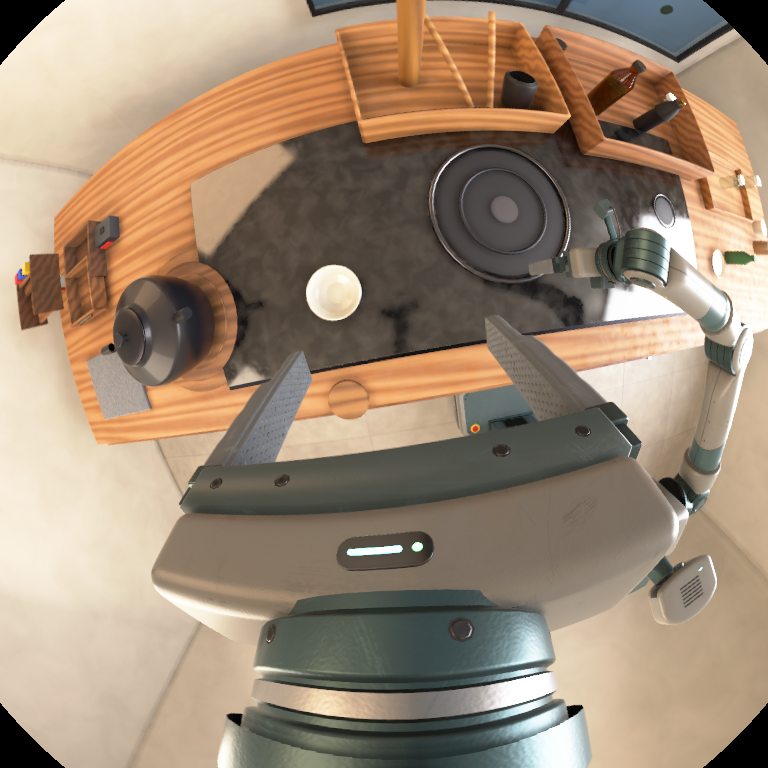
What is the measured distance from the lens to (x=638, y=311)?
2.089ft

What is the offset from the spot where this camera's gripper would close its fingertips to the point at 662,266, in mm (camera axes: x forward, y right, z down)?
(38, 346, -125)

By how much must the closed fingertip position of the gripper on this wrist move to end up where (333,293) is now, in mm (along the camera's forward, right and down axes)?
(469, -126, -187)

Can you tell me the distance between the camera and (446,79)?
1.653ft

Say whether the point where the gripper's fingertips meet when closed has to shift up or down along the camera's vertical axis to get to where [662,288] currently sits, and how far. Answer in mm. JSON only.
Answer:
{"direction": "up", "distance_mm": 105}

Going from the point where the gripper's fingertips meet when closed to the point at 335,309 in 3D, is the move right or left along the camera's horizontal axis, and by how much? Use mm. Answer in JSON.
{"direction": "left", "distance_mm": 121}

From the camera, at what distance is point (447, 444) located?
0.077 metres

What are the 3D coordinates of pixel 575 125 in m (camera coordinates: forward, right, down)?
(0.481, 0.522, -0.704)

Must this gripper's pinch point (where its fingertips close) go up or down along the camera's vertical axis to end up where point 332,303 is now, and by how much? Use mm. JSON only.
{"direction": "up", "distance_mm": 164}

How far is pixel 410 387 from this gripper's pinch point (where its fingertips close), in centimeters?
56.6

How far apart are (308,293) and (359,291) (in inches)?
4.57

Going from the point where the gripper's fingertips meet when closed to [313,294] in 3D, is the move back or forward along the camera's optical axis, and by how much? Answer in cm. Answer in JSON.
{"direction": "forward", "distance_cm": 45.2}

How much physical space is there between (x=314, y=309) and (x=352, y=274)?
116 mm

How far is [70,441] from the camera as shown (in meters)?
1.146

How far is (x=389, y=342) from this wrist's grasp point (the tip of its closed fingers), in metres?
0.509

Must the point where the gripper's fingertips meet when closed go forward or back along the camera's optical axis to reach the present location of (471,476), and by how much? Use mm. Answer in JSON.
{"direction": "back", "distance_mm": 142}

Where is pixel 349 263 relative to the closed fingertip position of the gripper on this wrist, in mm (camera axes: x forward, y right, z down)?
(454, -88, -256)

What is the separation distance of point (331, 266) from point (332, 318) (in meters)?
0.116

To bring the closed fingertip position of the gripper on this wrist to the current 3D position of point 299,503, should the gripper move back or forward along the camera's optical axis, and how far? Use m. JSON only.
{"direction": "back", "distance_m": 0.139}

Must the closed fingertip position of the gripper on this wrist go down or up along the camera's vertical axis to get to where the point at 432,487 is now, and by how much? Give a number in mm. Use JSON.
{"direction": "down", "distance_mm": 48}
